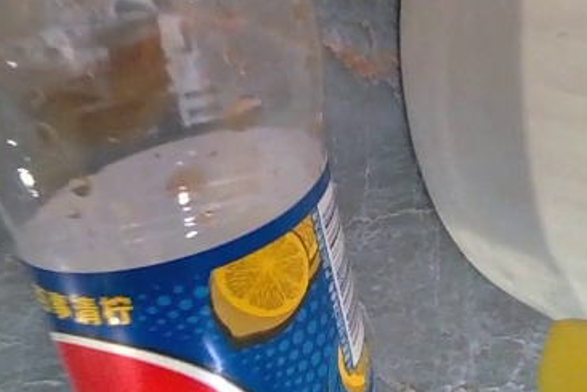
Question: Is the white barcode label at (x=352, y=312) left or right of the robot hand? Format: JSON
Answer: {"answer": "right"}

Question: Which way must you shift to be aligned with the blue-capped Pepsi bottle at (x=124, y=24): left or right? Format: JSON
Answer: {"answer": "left"}

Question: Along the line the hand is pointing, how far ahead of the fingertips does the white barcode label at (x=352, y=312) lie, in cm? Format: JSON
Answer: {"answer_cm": 1.7}

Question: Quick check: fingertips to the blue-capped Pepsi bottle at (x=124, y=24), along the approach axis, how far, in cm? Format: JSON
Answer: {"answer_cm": 2.2}

